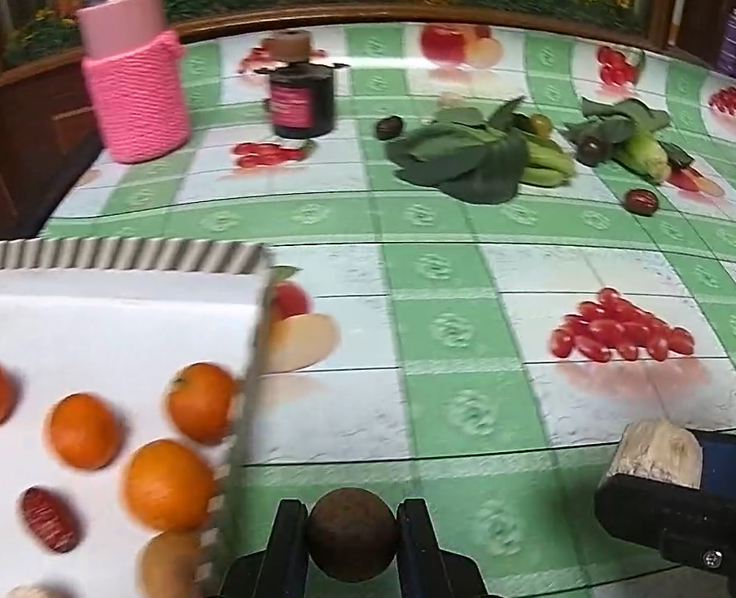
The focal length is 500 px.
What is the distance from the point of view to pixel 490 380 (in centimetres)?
21.8

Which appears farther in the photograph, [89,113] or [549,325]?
[89,113]

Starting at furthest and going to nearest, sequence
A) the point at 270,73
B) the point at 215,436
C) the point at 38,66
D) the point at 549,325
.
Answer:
the point at 38,66, the point at 270,73, the point at 549,325, the point at 215,436

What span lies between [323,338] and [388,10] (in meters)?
1.098

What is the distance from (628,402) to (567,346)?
0.042 meters

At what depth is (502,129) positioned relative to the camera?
0.383 metres

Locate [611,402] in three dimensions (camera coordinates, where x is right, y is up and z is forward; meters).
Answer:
(0.113, -0.044, 0.210)

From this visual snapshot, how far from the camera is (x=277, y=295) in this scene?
0.257 meters

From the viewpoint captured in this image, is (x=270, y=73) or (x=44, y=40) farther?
(x=44, y=40)

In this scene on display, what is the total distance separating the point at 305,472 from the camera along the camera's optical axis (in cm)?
18.2

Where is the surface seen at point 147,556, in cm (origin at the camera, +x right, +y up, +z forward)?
(-6.8, -7.7, 12.9)

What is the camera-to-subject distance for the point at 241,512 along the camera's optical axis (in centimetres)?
16.8

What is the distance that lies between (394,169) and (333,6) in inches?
37.07

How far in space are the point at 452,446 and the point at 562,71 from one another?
49.4 centimetres

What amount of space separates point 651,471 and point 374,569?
0.075 metres

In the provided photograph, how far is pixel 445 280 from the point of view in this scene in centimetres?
26.9

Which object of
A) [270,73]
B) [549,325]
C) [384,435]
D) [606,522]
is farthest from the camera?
[270,73]

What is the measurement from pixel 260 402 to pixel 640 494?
0.153m

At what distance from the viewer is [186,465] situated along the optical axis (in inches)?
5.85

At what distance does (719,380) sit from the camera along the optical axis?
22.1 cm

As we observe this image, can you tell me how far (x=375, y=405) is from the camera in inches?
8.12

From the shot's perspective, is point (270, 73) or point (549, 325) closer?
point (549, 325)

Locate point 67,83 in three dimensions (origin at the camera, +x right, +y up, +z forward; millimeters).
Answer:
(-725, 570, 1006)
